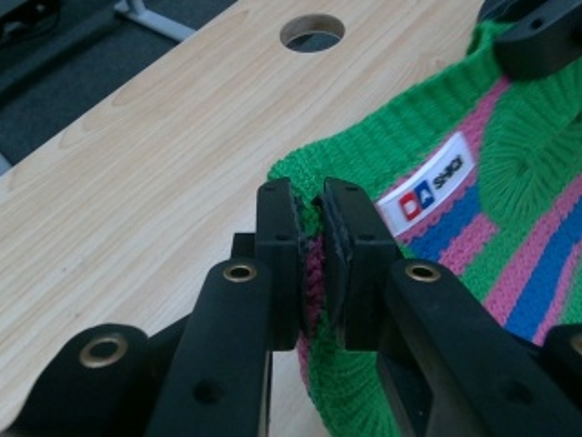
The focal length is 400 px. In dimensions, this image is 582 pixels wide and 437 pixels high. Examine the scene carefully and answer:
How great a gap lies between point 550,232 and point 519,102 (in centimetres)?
7.3

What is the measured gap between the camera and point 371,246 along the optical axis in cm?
7.8

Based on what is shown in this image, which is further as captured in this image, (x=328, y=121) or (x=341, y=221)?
(x=328, y=121)

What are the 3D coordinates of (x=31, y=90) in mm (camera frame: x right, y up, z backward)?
(-882, 436, -1305)

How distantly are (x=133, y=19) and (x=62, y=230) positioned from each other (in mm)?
1520

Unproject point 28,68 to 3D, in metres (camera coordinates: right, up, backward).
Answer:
(-0.940, 0.536, -1.370)

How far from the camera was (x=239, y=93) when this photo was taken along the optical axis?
0.276 m

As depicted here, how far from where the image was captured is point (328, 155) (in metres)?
0.111

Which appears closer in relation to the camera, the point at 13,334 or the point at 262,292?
the point at 262,292

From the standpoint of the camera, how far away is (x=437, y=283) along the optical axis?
0.071 metres

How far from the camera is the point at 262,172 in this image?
23.7 cm

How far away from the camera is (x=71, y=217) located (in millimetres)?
232

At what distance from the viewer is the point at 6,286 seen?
210 mm

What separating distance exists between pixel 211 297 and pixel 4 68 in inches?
69.06

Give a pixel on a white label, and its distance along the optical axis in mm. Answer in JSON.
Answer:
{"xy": [424, 192], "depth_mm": 125}

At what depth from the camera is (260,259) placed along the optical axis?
81 mm

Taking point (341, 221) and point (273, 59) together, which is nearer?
point (341, 221)
